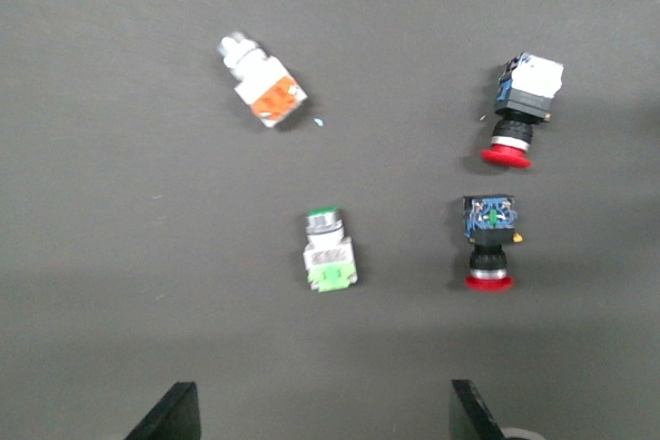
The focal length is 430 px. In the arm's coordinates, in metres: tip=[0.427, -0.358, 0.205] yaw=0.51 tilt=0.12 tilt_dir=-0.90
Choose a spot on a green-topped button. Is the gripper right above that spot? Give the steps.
Green-topped button: pixel (328, 250)
Spot straight below the gripper: (335, 278)
Gap right in the image ~ -0.004 m
Gap up in the image ~ 0.024 m
Image right, in the arm's axes = (cos(yaw), sin(yaw)) = (cos(0.51), sin(0.51)) = (0.873, 0.488)
Image up, in the arm's axes = (-sin(yaw), cos(yaw)) = (-0.488, 0.873)
Move = gap right * image right + gap up * image up = -0.004 * (0.873, 0.488) + 0.024 * (-0.488, 0.873) = (-0.015, 0.019) m
New position = tip + move = (0.427, -0.358) + (-0.015, 0.019) = (0.412, -0.339) m
Length of the move = sqrt((-0.015)**2 + 0.019**2) = 0.024 m
Lined up (within 0.02 m)? 0.024 >= 0.02, so no
